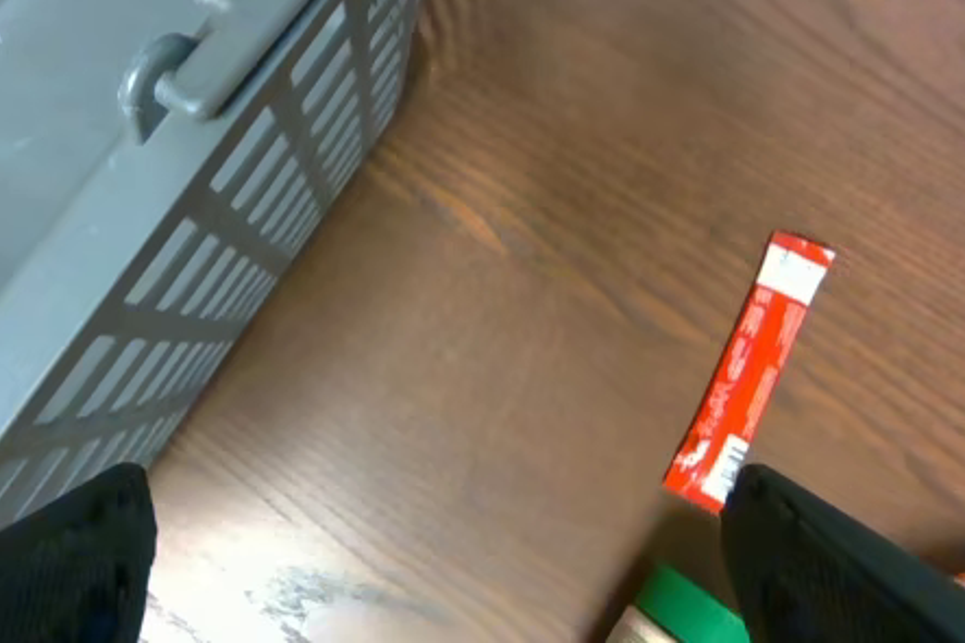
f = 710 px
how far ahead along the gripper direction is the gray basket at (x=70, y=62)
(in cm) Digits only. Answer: 32.2
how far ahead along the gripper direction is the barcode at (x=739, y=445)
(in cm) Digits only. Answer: 22.4
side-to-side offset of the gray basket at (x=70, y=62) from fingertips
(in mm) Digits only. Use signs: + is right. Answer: -202
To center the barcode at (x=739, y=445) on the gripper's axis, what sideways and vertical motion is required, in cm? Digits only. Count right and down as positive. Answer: 16.3, 18.9
